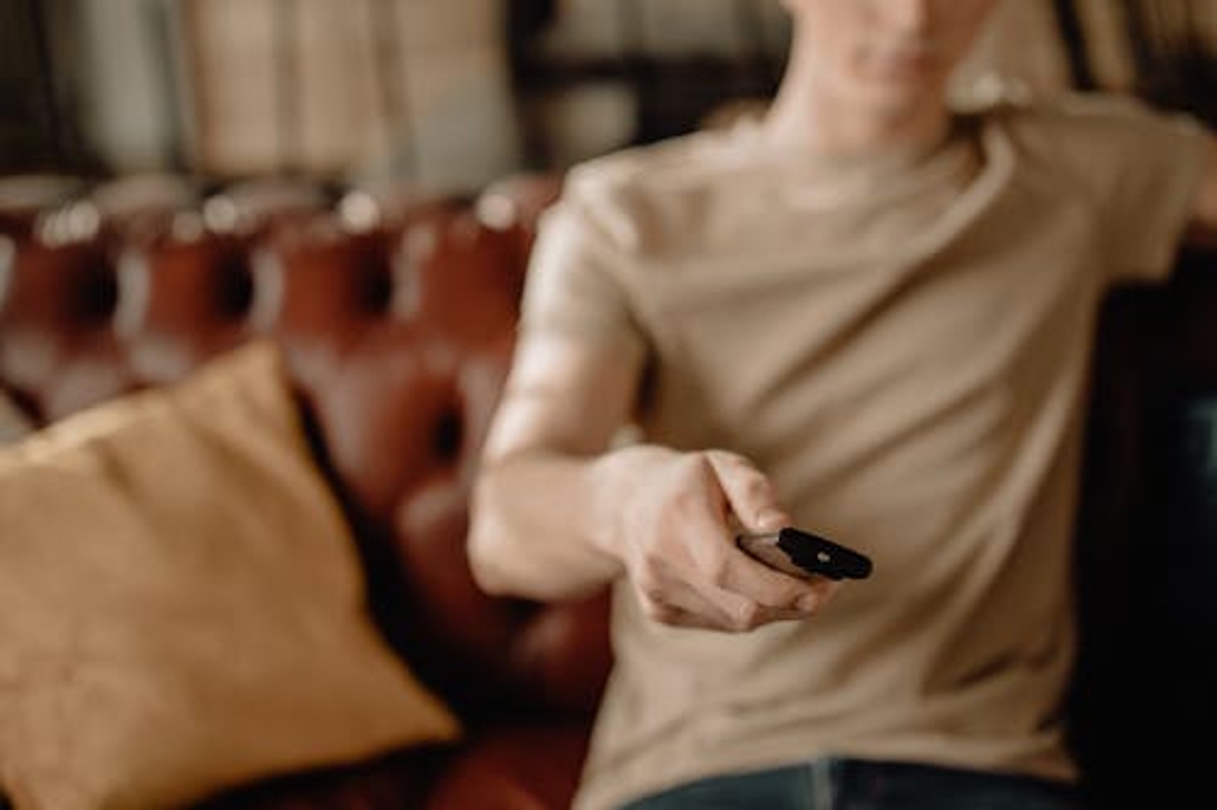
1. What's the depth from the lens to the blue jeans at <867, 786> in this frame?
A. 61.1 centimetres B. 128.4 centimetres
B.
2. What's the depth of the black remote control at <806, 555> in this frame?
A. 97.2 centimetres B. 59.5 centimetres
A.
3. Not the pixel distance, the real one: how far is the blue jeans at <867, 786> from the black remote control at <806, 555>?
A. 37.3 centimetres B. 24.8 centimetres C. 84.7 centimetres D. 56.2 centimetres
A.
